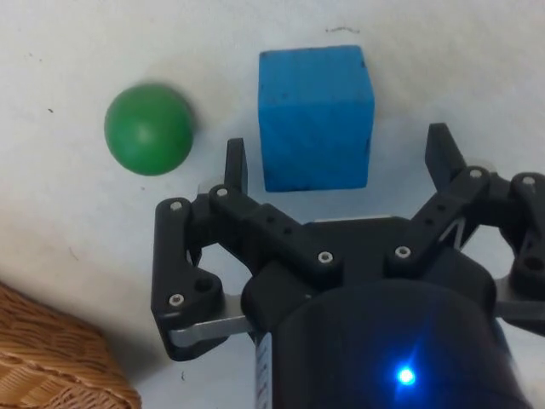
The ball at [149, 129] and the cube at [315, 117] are 76 mm apart.
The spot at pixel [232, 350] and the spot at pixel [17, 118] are 253 mm apart.
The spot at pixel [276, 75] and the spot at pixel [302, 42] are 28 mm apart.
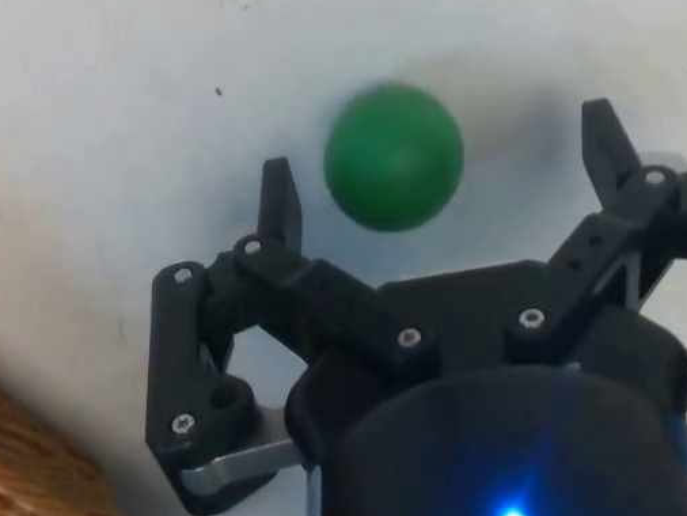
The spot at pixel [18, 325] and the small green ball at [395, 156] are 176 mm apart.
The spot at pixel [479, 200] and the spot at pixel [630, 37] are 72 mm apart.
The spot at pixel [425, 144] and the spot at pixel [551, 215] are 85 mm apart.
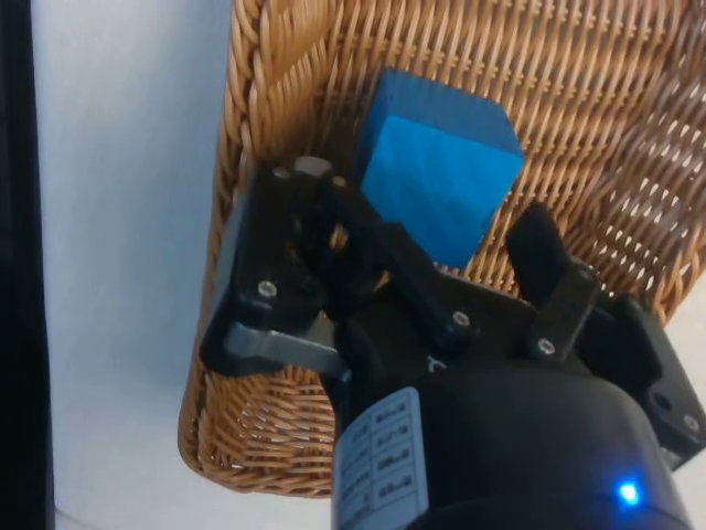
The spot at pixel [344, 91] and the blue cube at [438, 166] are 63 mm apart.
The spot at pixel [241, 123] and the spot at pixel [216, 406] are 146 mm apart.
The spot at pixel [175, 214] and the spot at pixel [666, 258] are 214 mm apart.
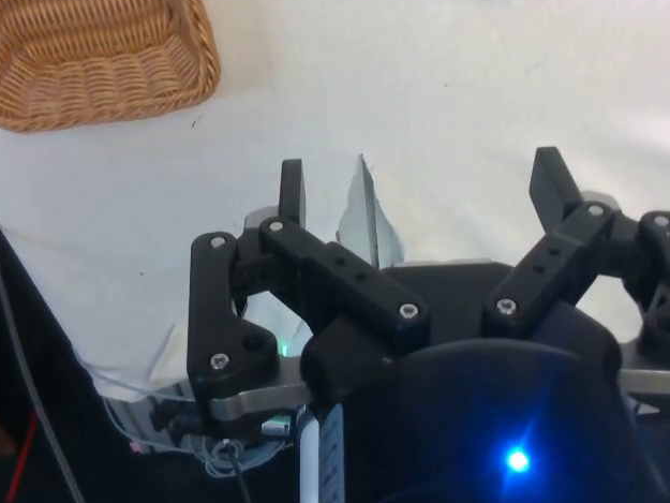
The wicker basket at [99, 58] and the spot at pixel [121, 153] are 106 mm apart.
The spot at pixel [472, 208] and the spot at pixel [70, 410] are 747 mm apart.
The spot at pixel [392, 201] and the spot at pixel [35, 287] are 429 mm apart.
